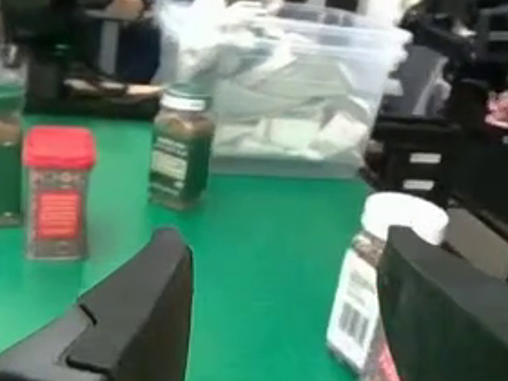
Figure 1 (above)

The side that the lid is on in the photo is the left.
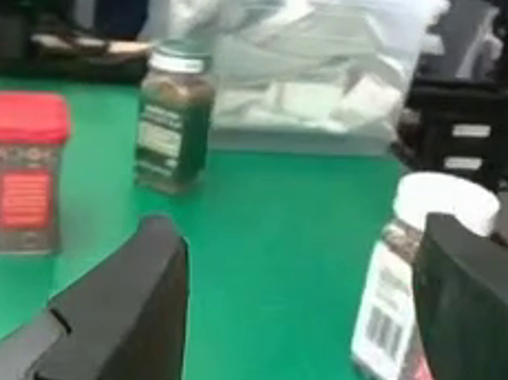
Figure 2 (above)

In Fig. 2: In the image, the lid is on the left.
